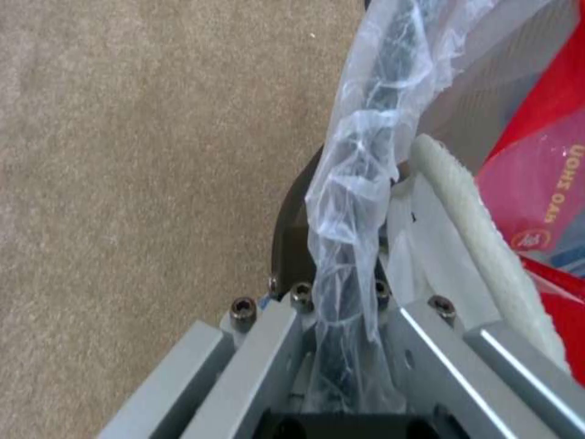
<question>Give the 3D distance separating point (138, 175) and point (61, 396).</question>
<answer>21.2cm</answer>
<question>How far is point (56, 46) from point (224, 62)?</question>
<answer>23.4cm</answer>
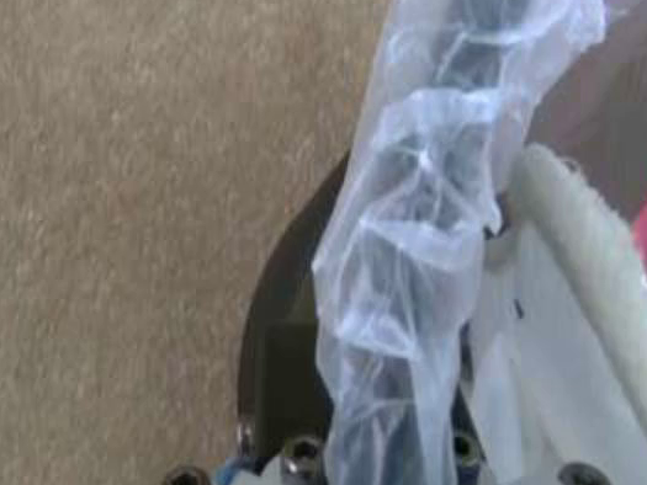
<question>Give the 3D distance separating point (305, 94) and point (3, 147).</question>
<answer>20.7cm</answer>
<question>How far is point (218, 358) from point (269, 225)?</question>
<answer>7.9cm</answer>
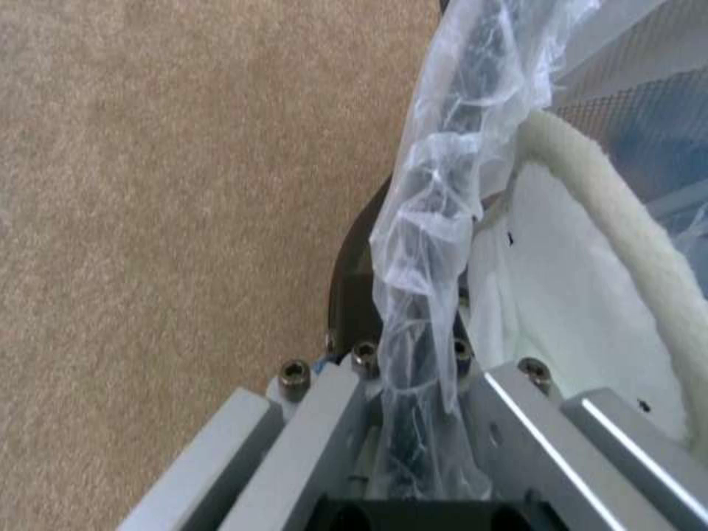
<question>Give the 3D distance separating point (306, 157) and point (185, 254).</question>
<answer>15.8cm</answer>
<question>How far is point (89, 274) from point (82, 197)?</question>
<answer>6.4cm</answer>
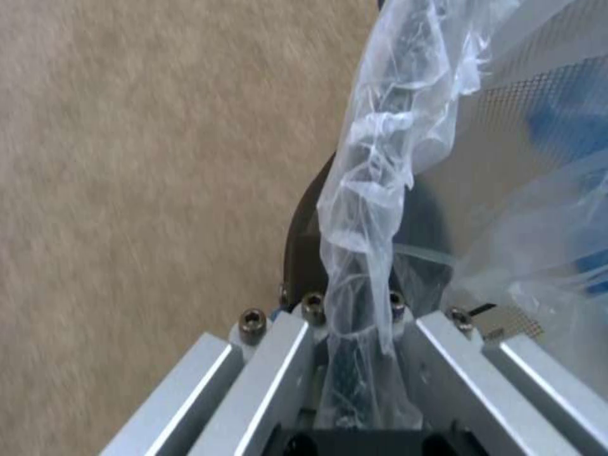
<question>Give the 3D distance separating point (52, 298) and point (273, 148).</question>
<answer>30.0cm</answer>
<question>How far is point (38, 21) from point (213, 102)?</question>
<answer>25.0cm</answer>
